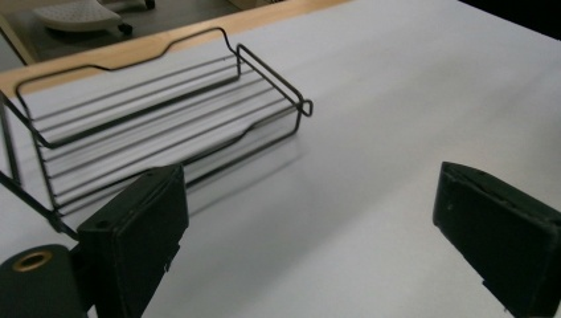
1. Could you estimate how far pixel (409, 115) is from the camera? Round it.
Maybe 12 inches.
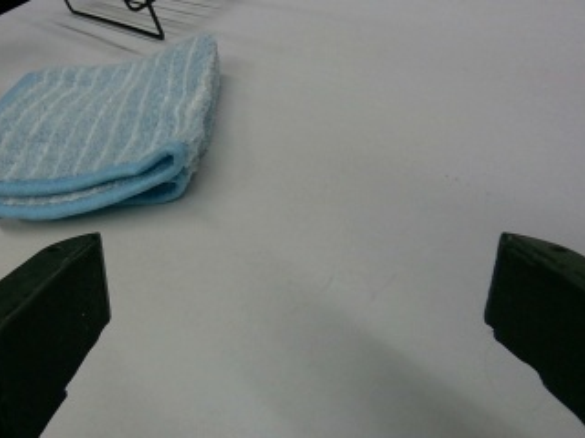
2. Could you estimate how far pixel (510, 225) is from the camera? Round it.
Maybe 7 inches.
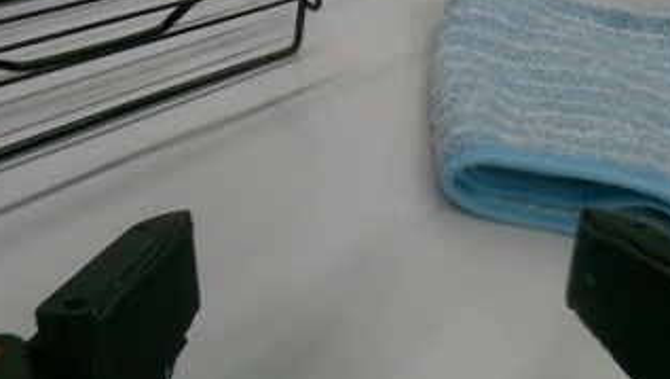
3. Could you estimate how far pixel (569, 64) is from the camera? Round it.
Maybe 9 inches.
